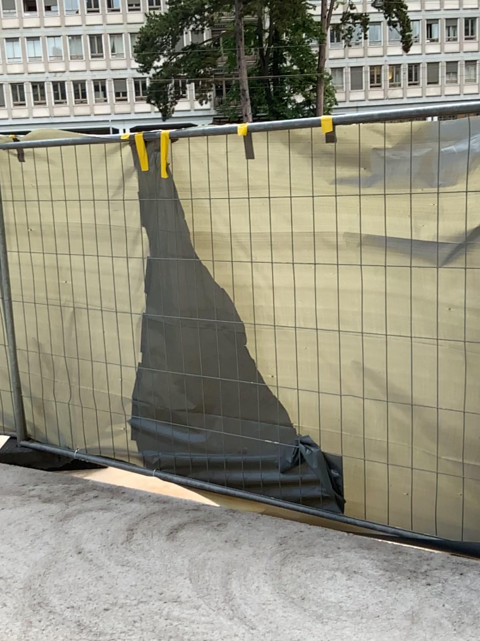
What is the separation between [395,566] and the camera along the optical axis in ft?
9.26

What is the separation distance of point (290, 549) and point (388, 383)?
86 cm

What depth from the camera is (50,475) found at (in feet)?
13.2

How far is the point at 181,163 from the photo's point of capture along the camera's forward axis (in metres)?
3.46

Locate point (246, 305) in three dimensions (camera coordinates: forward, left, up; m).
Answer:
(3.60, -0.03, 0.07)

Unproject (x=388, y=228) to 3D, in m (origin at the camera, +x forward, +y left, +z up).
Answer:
(3.04, -0.63, 0.39)

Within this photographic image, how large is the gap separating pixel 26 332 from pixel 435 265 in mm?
2685

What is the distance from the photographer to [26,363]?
454 centimetres

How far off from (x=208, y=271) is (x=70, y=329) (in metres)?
1.18

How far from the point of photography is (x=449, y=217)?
2.85 metres

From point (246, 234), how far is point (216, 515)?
1.33 metres

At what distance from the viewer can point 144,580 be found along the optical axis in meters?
2.84

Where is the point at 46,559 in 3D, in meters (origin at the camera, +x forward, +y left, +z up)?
(3.05, 0.81, -1.01)

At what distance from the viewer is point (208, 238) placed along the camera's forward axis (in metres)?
3.55

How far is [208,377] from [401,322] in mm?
1056

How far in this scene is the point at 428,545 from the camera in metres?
2.99

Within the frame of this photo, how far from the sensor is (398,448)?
3323 mm

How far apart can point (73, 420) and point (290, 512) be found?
155cm
